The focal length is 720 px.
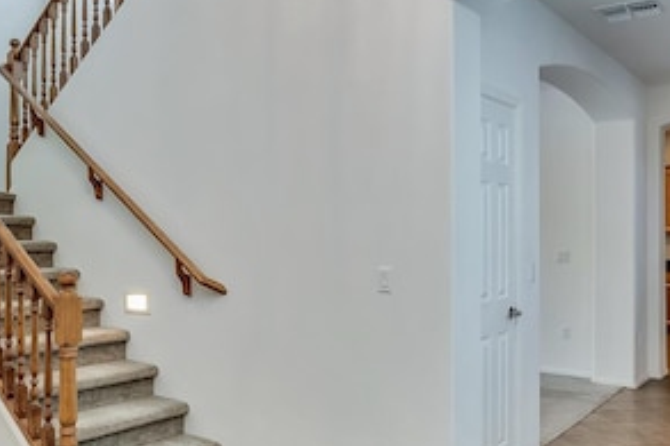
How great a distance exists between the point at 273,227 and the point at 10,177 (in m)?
2.46

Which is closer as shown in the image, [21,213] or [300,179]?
[300,179]

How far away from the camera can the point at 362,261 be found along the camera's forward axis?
339cm

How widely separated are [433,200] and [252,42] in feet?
4.26

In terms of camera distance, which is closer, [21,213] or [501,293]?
[501,293]

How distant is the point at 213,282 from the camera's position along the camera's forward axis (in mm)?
3785

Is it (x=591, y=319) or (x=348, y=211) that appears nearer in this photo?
(x=348, y=211)

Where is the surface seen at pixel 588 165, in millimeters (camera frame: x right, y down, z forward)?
(2195, -502, 6851)

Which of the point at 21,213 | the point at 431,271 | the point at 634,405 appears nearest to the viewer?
the point at 431,271

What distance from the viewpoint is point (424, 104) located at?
10.5 feet

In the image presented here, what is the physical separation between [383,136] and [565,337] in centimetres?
434

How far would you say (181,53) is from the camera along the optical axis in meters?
4.00

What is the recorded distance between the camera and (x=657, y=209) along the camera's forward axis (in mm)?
7105

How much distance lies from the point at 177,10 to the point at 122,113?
0.71 m

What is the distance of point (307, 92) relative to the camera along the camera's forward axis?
3545 mm

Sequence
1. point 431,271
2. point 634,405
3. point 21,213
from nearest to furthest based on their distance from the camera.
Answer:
point 431,271 → point 21,213 → point 634,405

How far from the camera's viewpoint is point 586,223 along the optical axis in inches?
270

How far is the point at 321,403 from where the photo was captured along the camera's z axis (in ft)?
11.5

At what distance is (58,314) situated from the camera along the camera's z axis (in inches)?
114

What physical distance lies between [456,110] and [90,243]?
243cm

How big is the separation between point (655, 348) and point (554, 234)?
138 centimetres

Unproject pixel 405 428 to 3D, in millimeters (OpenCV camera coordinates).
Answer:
(296, 914, 3274)

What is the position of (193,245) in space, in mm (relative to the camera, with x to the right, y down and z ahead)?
(-798, 128, 3938)
